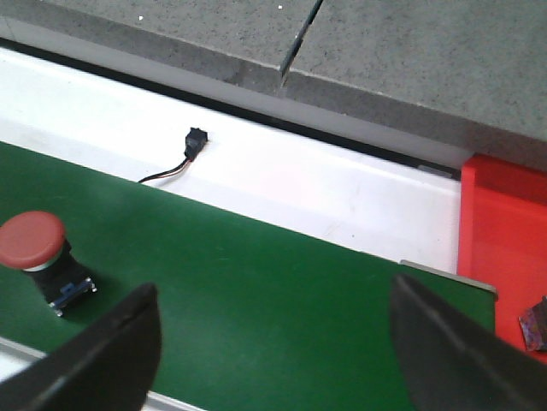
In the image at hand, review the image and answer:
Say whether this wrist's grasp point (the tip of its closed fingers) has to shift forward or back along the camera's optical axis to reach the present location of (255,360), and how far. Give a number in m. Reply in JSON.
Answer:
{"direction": "forward", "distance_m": 0.171}

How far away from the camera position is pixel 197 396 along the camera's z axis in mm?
272

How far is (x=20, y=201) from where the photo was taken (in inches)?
13.57

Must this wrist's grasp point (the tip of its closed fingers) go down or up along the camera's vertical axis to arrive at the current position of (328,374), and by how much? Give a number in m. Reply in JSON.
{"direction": "down", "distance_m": 0.089}

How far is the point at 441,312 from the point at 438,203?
404 mm

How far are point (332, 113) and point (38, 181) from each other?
0.30 m

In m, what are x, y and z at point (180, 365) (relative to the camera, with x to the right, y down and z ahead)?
(-0.060, 0.112, 0.282)

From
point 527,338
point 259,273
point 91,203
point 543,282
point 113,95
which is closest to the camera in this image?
point 259,273

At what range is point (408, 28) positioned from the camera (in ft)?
1.64

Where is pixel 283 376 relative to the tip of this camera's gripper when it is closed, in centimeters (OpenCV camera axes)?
(0.5, 8.9, 16.7)

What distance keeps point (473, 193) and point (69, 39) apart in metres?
0.49

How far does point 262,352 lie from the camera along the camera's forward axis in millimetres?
291

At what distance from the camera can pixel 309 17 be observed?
1.633 ft

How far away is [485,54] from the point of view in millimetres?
480

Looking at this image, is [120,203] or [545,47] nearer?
[120,203]

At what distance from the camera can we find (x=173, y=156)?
0.47 m

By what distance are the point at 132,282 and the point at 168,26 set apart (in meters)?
0.29

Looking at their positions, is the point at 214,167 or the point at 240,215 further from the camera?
the point at 214,167

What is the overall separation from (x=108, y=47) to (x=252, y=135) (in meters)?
0.20

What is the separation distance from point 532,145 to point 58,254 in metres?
0.42

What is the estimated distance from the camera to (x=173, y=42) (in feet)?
1.49

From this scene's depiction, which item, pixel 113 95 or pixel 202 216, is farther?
pixel 113 95

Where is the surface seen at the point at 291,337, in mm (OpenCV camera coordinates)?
(14, 100, 299)

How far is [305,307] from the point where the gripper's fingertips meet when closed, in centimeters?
20.3

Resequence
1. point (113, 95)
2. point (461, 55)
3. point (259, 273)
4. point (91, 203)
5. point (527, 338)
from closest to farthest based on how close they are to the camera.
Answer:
point (259, 273)
point (91, 203)
point (527, 338)
point (461, 55)
point (113, 95)

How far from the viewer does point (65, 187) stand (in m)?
0.35

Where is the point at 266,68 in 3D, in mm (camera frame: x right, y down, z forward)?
(-5, -132, 439)
